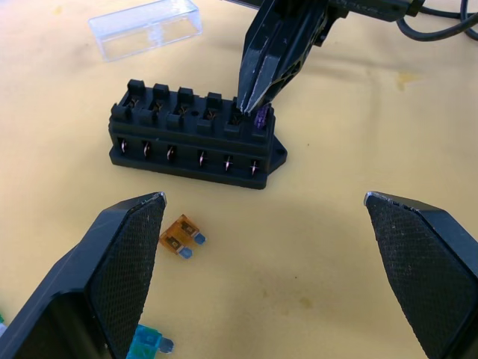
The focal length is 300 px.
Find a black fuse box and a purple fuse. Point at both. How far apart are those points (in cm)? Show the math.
Black fuse box: pixel (183, 134), depth ≈ 16.4 cm
Purple fuse: pixel (259, 123), depth ≈ 16.2 cm
Difference across the image ≈ 4.3 cm
Depth difference = 16.4 − 16.2 = 0.2 cm
Distance = √(difference across the image² + depth difference²) = √(4.3² + 0.2²) = 4.3 cm
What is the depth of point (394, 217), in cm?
8.7
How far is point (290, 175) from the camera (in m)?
0.176
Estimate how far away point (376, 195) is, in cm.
9.8
